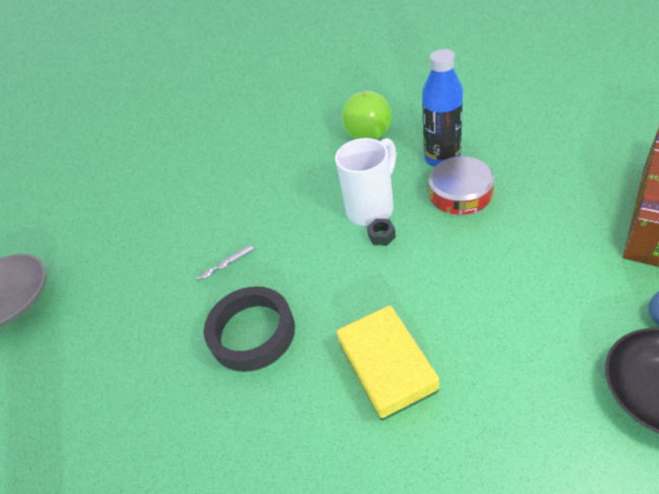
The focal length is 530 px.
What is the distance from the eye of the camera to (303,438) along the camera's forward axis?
0.521 m

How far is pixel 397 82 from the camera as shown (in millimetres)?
919

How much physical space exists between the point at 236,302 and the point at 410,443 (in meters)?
0.261

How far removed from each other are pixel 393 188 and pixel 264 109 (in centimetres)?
31.7

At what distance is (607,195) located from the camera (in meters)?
0.668

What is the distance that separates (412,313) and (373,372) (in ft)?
0.338

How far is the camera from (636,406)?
0.480 meters

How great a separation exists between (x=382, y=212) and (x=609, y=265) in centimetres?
28.0

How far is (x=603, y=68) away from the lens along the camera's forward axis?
33.47 inches

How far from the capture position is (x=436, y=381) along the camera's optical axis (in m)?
0.509

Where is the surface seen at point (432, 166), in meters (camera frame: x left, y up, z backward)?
(-0.149, 0.117, -0.759)

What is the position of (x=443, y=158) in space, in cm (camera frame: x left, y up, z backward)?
(-16.2, 12.5, -74.0)

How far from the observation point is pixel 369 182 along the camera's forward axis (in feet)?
2.124

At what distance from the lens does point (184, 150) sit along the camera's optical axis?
885 millimetres
